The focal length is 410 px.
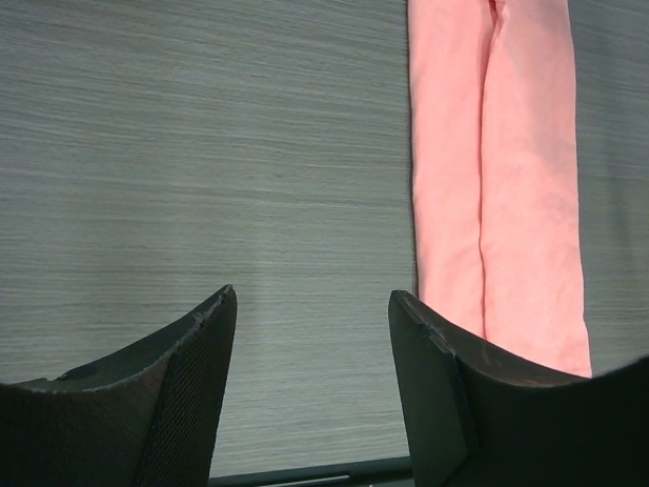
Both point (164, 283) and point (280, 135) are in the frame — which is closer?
point (164, 283)

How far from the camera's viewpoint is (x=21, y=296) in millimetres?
295

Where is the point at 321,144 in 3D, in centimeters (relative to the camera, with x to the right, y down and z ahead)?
(-0.3, -8.9, 37.2)

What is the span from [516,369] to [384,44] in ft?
1.288

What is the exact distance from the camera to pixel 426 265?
38.7 cm

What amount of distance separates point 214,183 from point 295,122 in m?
0.091

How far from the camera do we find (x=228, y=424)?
0.327 metres

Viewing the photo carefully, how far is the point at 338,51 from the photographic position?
1.268 ft

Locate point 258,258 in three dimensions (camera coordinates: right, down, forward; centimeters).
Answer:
(-5.5, 1.2, 34.6)

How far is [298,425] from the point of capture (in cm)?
34.2

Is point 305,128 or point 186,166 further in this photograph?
point 305,128

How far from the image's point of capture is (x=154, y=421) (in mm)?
74

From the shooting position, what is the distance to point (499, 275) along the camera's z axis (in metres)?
0.408

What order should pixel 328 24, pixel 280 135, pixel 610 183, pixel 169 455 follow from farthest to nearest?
pixel 610 183 > pixel 328 24 > pixel 280 135 > pixel 169 455

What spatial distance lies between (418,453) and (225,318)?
0.069 meters

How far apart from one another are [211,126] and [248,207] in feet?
0.245

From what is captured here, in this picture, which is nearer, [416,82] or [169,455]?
[169,455]

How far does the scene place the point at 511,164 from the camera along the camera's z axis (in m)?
0.427

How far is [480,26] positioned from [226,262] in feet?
1.181

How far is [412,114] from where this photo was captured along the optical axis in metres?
0.401

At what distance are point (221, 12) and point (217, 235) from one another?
7.74 inches

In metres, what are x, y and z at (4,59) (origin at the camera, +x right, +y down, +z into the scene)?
(-0.240, -0.138, 0.308)

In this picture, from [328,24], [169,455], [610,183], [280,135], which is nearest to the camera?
[169,455]
